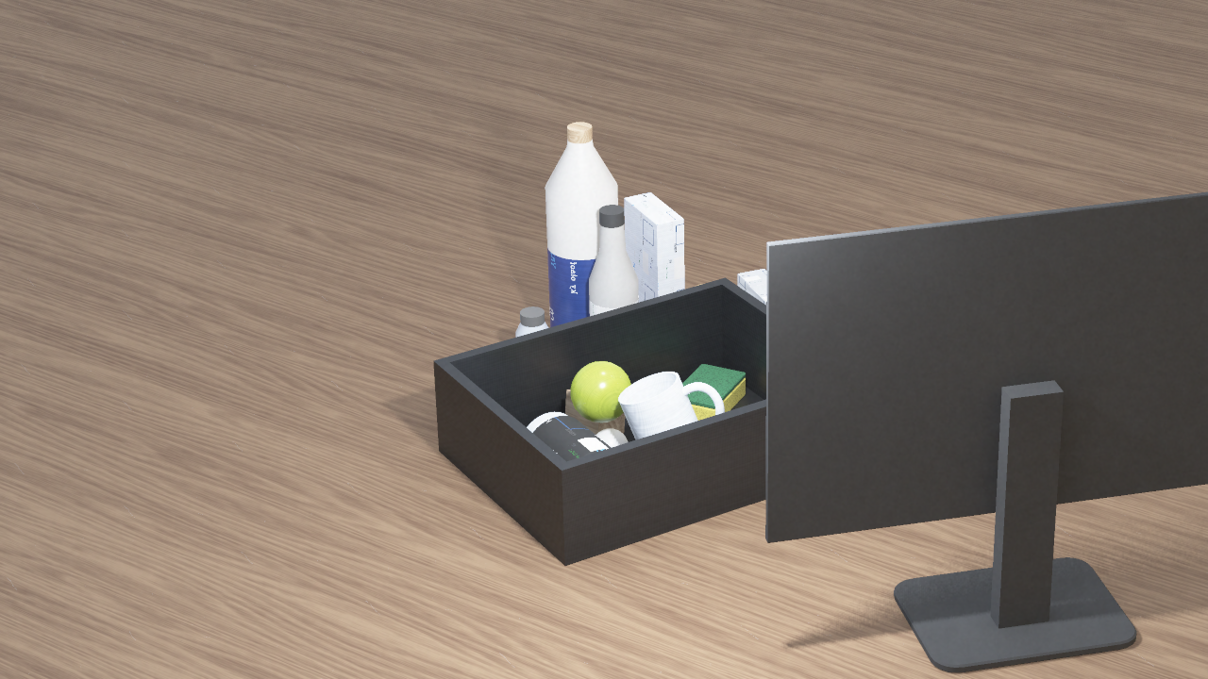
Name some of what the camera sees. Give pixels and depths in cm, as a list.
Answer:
- box [654, 245]: 324.8 cm

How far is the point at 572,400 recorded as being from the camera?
3.00 metres

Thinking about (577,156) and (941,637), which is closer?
(941,637)

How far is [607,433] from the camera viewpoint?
3014 mm

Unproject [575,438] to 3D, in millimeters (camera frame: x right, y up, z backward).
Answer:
(-32, -111, -2922)

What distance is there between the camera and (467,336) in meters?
3.34

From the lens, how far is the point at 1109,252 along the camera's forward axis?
8.386 ft

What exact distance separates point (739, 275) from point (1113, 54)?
1.17 meters

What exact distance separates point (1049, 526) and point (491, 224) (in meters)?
1.21

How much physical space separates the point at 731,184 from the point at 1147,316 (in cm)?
121.5

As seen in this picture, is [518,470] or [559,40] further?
[559,40]

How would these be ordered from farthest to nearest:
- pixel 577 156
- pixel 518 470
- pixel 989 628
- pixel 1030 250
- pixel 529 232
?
1. pixel 529 232
2. pixel 577 156
3. pixel 518 470
4. pixel 989 628
5. pixel 1030 250

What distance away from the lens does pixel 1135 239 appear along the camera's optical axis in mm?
2556

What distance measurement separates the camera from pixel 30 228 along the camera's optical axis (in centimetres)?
366.7

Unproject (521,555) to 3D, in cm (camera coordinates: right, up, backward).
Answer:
(-9.0, -23.7, -286.7)

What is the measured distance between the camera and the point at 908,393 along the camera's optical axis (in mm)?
2580

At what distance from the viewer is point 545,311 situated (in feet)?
11.14

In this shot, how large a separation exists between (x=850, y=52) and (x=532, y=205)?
753 mm
